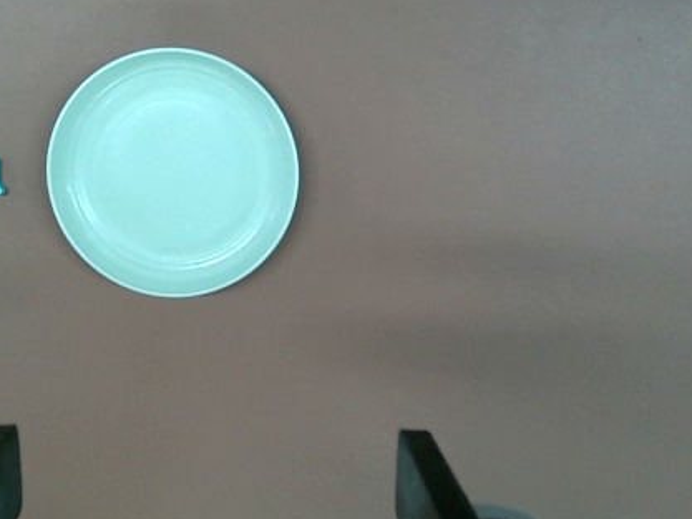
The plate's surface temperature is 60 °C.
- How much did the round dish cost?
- Can't tell from the photo.
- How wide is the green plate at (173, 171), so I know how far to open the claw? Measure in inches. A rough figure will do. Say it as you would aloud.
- eight inches
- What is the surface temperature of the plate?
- 60 °C
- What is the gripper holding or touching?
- The gripper doesn't appear to be holding or touching anything.
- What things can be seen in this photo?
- A pale green plate on a brownish surface, two dark gripper fingers at the bottom edge, a small teal object cut off at the left edge, and part of a bluish-grey rounded thing at the bottom.
